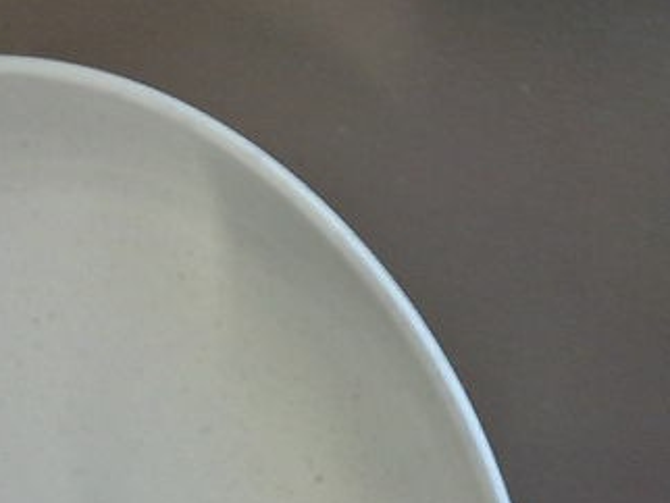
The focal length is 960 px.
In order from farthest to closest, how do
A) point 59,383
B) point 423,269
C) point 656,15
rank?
point 59,383
point 423,269
point 656,15

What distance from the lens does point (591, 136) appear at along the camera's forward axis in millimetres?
168

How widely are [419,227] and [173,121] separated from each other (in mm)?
49

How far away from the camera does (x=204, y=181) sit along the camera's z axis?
18.3 cm

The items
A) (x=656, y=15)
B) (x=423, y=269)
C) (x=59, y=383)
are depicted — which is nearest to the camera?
(x=656, y=15)

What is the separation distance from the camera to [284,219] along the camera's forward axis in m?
0.179

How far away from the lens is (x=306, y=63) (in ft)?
0.598

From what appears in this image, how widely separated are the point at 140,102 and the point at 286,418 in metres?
0.065

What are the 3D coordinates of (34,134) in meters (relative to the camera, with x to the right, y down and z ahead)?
(-0.057, -0.023, 0.189)

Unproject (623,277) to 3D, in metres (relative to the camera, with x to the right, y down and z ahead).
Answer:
(0.052, 0.005, 0.170)

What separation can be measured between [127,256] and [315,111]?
4.6 cm

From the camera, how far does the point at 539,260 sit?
0.570 feet

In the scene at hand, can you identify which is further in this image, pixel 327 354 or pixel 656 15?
pixel 327 354

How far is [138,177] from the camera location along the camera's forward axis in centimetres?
18.7

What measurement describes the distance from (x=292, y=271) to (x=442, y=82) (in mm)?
45

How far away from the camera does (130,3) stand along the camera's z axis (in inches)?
7.54

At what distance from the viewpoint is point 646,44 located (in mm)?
162

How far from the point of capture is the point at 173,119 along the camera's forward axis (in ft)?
0.591

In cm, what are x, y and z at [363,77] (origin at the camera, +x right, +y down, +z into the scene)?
(0.5, -3.3, 17.9)

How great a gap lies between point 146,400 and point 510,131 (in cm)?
8.9

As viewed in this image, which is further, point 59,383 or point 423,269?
point 59,383

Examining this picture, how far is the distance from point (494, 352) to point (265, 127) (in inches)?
2.40

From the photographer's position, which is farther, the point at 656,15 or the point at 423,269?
the point at 423,269
